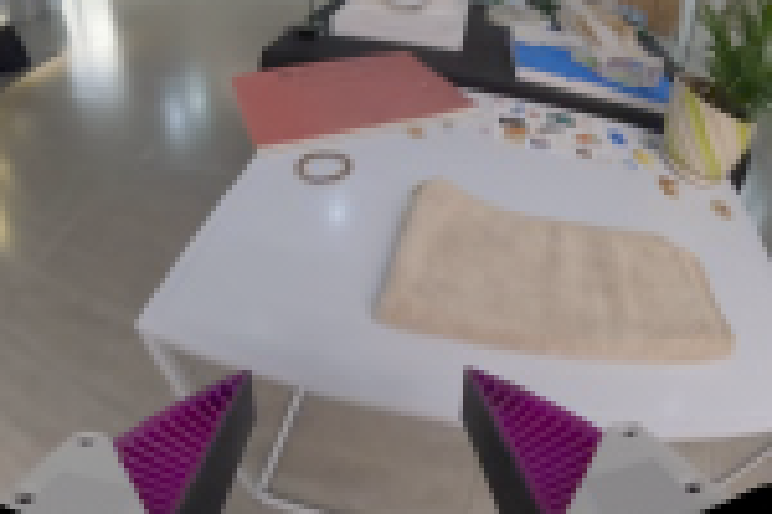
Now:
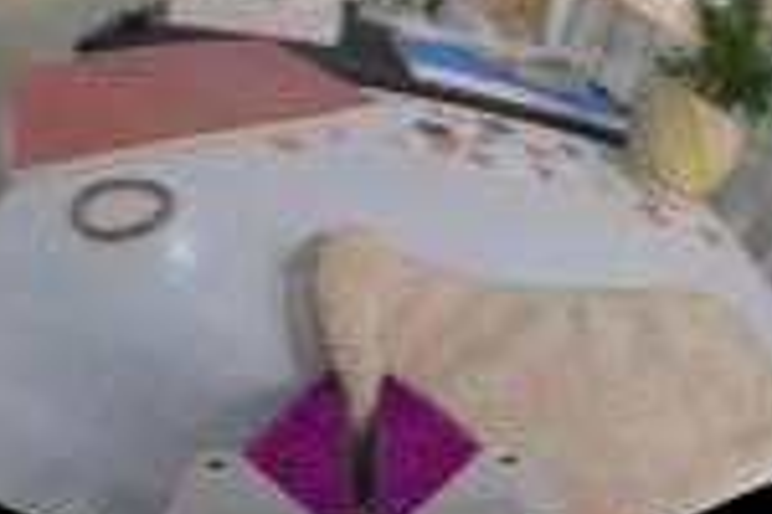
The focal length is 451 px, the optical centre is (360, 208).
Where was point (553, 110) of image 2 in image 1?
[622, 102]
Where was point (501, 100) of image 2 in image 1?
[581, 95]
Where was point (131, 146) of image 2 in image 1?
[325, 134]
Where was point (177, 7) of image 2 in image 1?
[338, 22]
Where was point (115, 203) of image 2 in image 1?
[320, 164]
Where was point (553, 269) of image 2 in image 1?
[559, 211]
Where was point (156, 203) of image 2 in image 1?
[342, 164]
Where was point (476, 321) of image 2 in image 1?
[491, 226]
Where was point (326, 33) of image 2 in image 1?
[454, 40]
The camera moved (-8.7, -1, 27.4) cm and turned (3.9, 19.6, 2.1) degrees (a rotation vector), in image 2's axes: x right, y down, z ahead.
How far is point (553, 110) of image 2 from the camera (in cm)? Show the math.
Same point in image 1: (622, 102)
Lens distortion: too large to triangulate
Estimated depth ≈ 73.5 cm
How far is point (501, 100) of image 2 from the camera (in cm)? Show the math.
Same point in image 1: (581, 95)
Lens distortion: too large to triangulate
Estimated depth ≈ 72.5 cm
